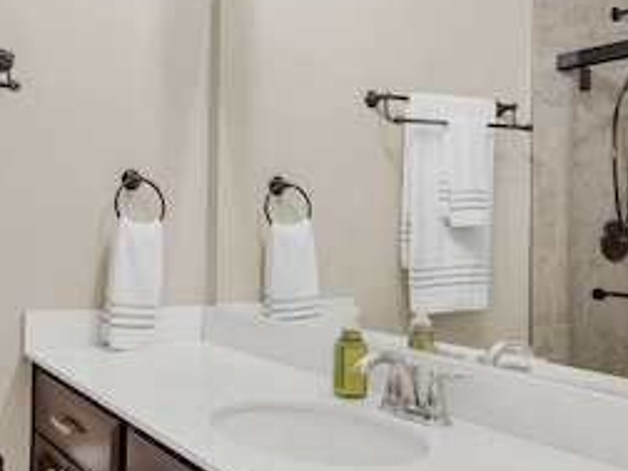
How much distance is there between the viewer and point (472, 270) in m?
1.57

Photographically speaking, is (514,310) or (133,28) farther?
(133,28)

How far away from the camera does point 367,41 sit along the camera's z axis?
5.92ft

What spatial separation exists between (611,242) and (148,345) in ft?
3.99

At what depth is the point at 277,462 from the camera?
1.15 metres

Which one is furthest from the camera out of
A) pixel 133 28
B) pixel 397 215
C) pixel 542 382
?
pixel 133 28

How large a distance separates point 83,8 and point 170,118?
39cm

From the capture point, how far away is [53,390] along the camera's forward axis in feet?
5.88

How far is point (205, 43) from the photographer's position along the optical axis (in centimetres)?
225

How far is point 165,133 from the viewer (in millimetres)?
2168

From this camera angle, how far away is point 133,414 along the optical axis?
1.37 meters

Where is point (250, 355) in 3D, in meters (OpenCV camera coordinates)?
(-0.18, 0.32, 2.04)

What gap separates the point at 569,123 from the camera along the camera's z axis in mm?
1384

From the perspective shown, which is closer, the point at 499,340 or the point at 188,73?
the point at 499,340

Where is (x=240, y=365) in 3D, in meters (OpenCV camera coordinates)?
(-0.19, 0.32, 1.92)

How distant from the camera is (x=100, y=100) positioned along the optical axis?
2042 mm

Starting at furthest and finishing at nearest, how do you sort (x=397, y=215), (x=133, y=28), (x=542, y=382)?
(x=133, y=28) → (x=397, y=215) → (x=542, y=382)

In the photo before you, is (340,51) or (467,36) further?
(340,51)

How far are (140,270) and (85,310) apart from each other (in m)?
0.19

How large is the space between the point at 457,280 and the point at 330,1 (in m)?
0.77

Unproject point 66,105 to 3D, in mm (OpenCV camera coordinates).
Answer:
(-673, -351, 1977)

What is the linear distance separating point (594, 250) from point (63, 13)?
1426mm

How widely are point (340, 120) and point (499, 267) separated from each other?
1.85ft
